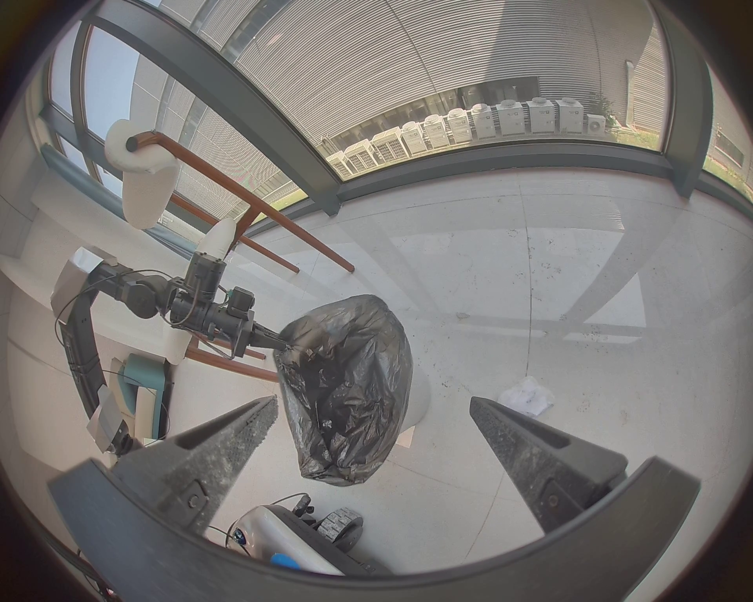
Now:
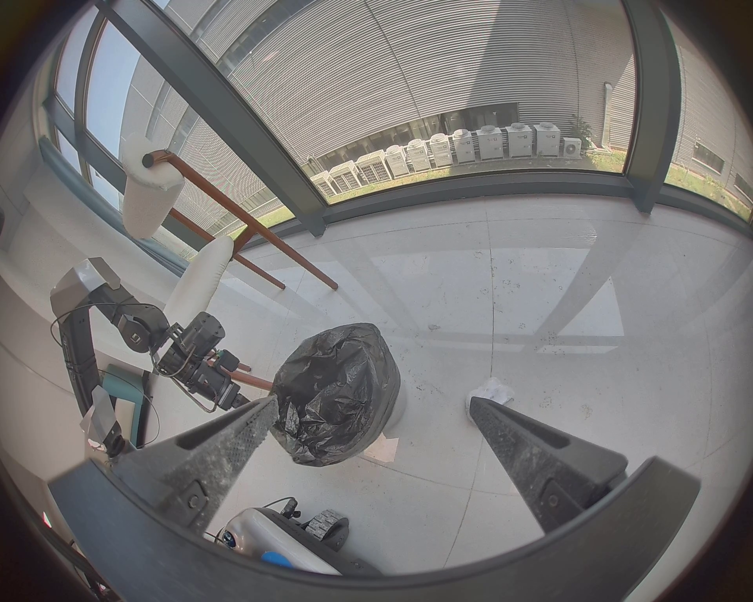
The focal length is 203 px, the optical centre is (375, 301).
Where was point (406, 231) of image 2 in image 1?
[429, 207]
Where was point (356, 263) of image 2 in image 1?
[374, 244]
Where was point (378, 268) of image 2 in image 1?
[399, 249]
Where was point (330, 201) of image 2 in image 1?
[344, 179]
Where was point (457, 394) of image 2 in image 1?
[487, 393]
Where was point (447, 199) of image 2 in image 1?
[473, 172]
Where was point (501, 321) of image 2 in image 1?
[539, 310]
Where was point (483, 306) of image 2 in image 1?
[518, 292]
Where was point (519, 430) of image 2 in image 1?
on the gripper
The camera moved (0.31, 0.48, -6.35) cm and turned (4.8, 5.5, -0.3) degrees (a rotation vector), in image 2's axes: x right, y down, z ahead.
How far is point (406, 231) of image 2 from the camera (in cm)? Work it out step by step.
In image 1: (429, 207)
Lens distortion: small
Corrected for the turn = (429, 207) rotated by (-4.8, -5.5, 0.3) degrees = (408, 229)
Parallax in x = 408 - 406 = 2 px, too small to triangulate
Estimated depth ≈ 75.6 cm
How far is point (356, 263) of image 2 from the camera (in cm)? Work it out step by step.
In image 1: (374, 244)
Lens distortion: small
Corrected for the turn = (374, 244) rotated by (-4.8, -5.5, 0.3) degrees = (355, 262)
Parallax in x = 355 - 356 = -1 px, too small to triangulate
Estimated depth ≈ 80.0 cm
